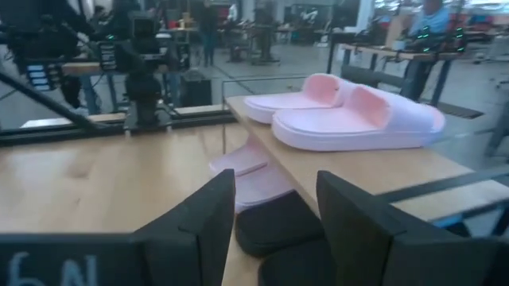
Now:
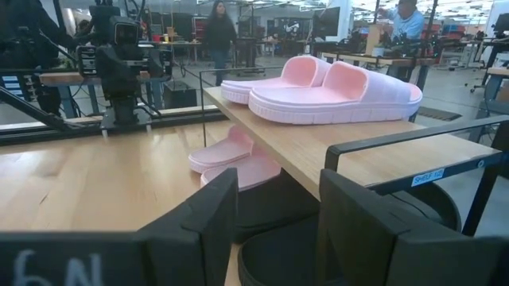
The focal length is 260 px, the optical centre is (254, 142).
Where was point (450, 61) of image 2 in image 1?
[476, 53]
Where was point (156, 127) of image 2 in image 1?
[176, 128]
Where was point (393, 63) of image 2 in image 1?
[414, 57]
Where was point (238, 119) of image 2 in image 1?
[259, 138]
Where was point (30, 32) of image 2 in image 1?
[53, 21]
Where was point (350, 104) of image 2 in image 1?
[371, 133]
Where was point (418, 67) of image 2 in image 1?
[441, 62]
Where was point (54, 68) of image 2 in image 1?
[75, 58]
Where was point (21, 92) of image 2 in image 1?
[45, 81]
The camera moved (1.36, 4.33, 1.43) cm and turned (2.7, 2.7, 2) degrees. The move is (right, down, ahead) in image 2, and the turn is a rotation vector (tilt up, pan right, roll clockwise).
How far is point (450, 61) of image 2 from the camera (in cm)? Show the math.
Match in image 1: (476, 53)
Lens distortion: small
With the camera's turn undone = (476, 53) rotated by (-2.7, -2.7, -2) degrees = (450, 62)
Disparity in y = 62 - 61 = 1 px, too small to triangulate
Depth by eye ≈ 446.2 cm
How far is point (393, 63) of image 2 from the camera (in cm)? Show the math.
Match in image 1: (414, 57)
Lens distortion: small
With the camera's turn undone = (414, 57) rotated by (-2.7, -2.7, -2) degrees = (393, 67)
Disparity in y = 67 - 63 = 4 px, too small to triangulate
Depth by eye ≈ 316.7 cm
